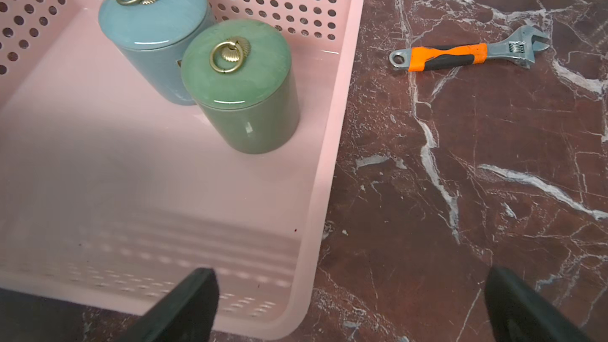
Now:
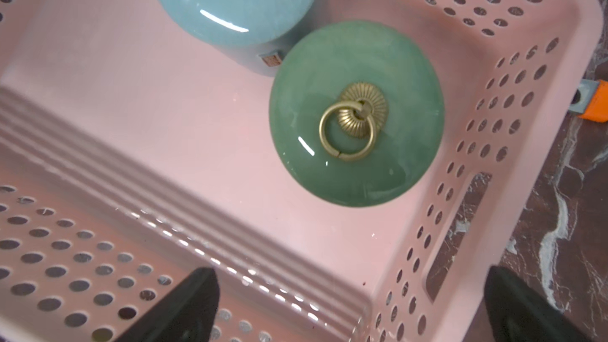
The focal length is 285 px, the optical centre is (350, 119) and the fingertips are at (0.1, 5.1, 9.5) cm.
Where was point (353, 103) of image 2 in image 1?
[227, 42]
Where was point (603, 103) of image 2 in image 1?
[417, 57]
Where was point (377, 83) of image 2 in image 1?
[241, 36]
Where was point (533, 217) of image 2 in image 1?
[408, 140]
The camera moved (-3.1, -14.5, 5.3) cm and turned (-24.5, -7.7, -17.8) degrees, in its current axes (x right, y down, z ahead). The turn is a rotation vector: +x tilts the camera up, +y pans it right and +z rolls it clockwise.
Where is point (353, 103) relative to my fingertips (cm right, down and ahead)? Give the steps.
In image 1: (227, 42)
Lens distortion: small
Corrected for the turn = (227, 42) rotated by (24.5, 7.7, 17.8) degrees = (300, -147)
Disparity in y = -147 - 103 = -250 px
Pixels from centre = -147 - 119 = -266 px
Depth = (focal length × move down - pixels from centre × move ahead) / disparity = (285 × (-14.5) - (-266) × 5.3) / (-250) = (-4132.5 - (-1409.8)) / (-250) = -2722.7 / (-250) = 10.9 cm
Right of the camera = (x - centre x) × depth / focal length = (353 - 350) × 10.9 / 285 = 0.1 cm
Down from the camera = (y - centre y) × depth / focal length = (103 - 119) × 10.9 / 285 = -0.6 cm
Offset = (right, down, depth) - fingertips = (0.1, -0.6, 10.9) - (0.1, 5.1, 9.5) = (0.0, -5.7, 1.4) cm
If I closed now, would that point be between the fingertips? no
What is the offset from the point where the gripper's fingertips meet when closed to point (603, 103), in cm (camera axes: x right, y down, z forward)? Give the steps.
In image 1: (417, 57)
Lens distortion: small
Corrected for the turn = (417, 57) rotated by (24.5, 7.7, 17.8) degrees = (520, -60)
Disparity in y = -60 - 103 = -163 px
Pixels from centre = -60 - 119 = -179 px
Depth = (focal length × move down - pixels from centre × move ahead) / disparity = (285 × (-14.5) - (-179) × 5.3) / (-163) = (-4132.5 - (-948.7)) / (-163) = -3183.8 / (-163) = 19.5 cm
Right of the camera = (x - centre x) × depth / focal length = (603 - 350) × 19.5 / 285 = 17.3 cm
Down from the camera = (y - centre y) × depth / focal length = (103 - 119) × 19.5 / 285 = -1.1 cm
Offset = (right, down, depth) - fingertips = (17.3, -1.1, 19.5) - (0.1, 5.1, 9.5) = (17.2, -6.2, 10.0) cm
If I closed now, would that point be between the fingertips? no
